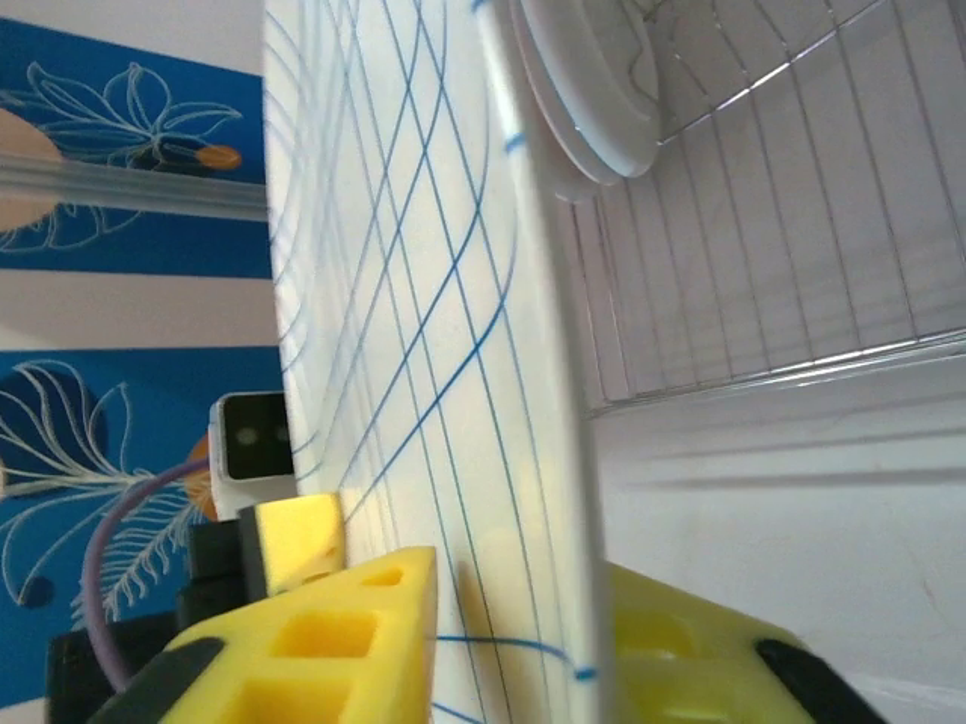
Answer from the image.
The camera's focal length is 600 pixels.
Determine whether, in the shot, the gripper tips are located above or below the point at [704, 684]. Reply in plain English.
The gripper tips appear above the point at [704, 684] in the shot.
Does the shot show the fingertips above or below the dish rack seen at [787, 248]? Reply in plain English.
In the shot, the fingertips are below the dish rack seen at [787, 248].
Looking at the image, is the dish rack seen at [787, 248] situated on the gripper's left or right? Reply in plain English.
My answer: right.
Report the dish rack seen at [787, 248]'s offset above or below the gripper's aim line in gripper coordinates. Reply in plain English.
The gripper should go 0.038 m down.
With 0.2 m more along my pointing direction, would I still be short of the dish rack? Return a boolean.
true
